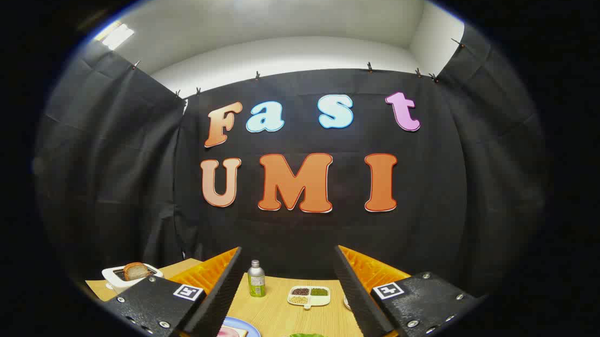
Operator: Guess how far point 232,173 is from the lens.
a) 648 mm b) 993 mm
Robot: b)
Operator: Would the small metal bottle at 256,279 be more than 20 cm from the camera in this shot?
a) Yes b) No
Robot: a)
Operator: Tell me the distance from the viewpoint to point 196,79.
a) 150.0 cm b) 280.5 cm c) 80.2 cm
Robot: a)
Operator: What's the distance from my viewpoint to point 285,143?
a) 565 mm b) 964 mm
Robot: b)
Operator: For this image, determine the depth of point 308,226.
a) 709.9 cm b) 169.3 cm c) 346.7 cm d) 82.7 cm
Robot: d)
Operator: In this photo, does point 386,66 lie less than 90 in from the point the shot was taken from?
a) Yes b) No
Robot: a)
